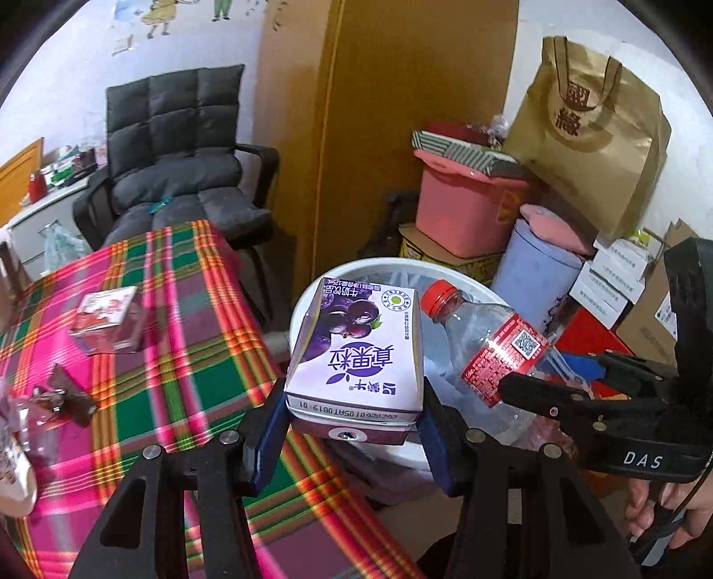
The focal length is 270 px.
Operator: Based on this photo, what's the distance between the surface at (371, 323) and the surface at (221, 507) in centimeters? A rough figure will do. Say it as you would aloud.
Robot: Nine centimetres.
Operator: Based on this photo, what's the distance between the surface at (459, 327) and the surface at (265, 184) in centimeters? A rough figure will do. Say it as you would aloud.
Robot: Sixty-seven centimetres.
Operator: Based on this photo, what's the distance between the surface at (206, 325) and the surface at (380, 389) in centimeters? A rough figure will do. Say it as you would aloud.
Robot: Eighteen centimetres.
Operator: What distance is the surface at (265, 184) from the camera at in centimeters? A rough figure will do. Say it as you would aloud.
Robot: Sixty-five centimetres.
Operator: Along the viewing direction, how far away is the surface at (459, 327) in centimeters? A rough figure will do. Say it as you would aloud.
Robot: Sixteen centimetres.
Operator: Which is the closer of the two, the surface at (221, 507) or the surface at (510, 205)?
Robot: The surface at (221, 507).
Operator: How much more distant from the viewpoint is the surface at (206, 325) than the surface at (380, 389) in centimeters? A rough figure will do. Say it as you would aloud.
Robot: Eleven centimetres.
